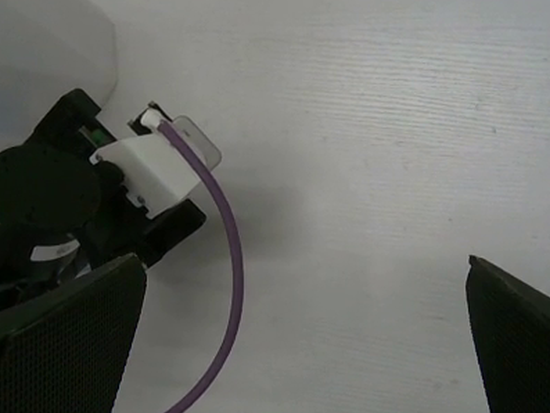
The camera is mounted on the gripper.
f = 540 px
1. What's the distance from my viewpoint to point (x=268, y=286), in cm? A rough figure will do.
49 cm
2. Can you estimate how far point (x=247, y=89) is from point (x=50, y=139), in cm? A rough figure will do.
18 cm
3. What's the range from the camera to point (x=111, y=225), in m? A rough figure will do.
0.38 m
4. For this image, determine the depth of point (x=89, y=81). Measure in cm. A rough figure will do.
52 cm
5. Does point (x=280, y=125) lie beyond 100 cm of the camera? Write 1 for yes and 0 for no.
0
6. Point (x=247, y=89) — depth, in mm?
504 mm
